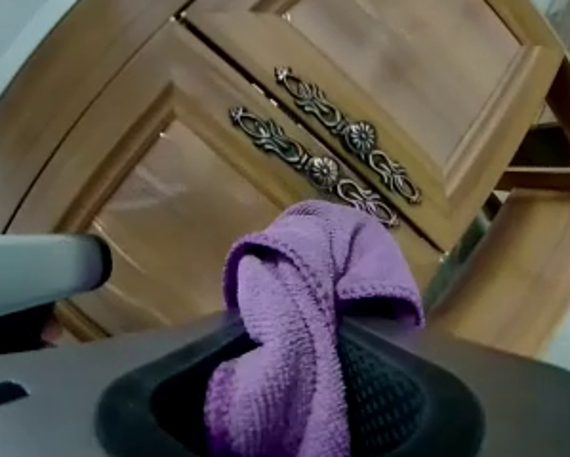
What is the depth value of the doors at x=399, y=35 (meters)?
Its depth is about 0.18 meters.
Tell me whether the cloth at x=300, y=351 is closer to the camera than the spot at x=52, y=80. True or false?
True.
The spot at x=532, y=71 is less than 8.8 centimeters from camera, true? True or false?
False.
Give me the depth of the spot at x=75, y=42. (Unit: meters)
Around 0.16 meters.
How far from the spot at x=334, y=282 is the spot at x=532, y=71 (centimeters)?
roughly 29 centimeters
